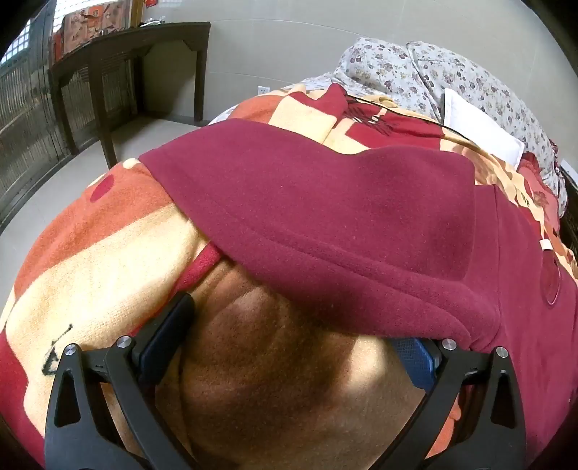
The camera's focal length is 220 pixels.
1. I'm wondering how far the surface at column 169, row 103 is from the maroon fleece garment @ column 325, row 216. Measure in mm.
1939 mm.
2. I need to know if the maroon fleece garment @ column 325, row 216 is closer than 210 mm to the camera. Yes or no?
Yes.
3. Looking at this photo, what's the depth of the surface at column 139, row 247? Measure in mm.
98 mm.
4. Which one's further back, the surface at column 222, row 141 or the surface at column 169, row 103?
The surface at column 169, row 103.
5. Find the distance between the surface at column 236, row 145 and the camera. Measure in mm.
157 mm.
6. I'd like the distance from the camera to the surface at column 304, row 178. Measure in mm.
128 mm.
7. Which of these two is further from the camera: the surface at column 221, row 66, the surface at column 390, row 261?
The surface at column 221, row 66.
